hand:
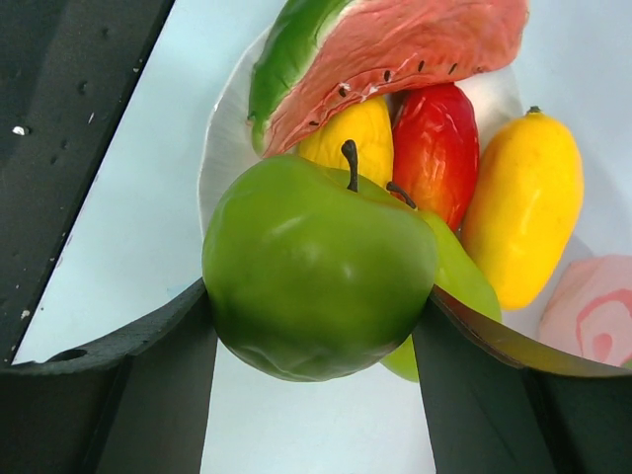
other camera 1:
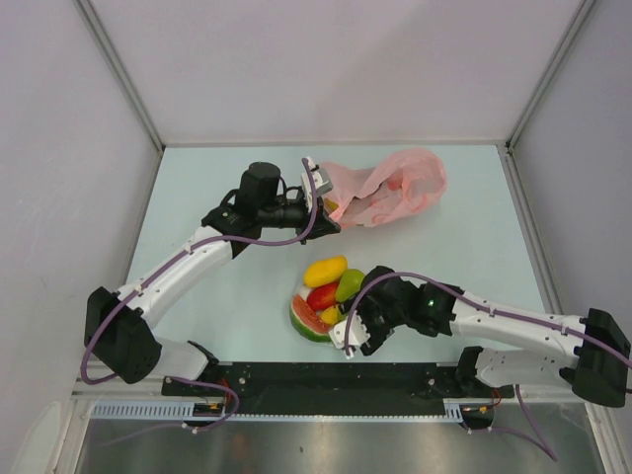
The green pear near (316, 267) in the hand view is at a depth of one hundred two millimetres.
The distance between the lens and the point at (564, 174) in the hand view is two hundred two millimetres.
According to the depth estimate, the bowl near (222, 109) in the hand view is one hundred sixty-six millimetres from the camera.
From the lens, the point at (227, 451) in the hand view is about two hundred eighty-two millimetres away.
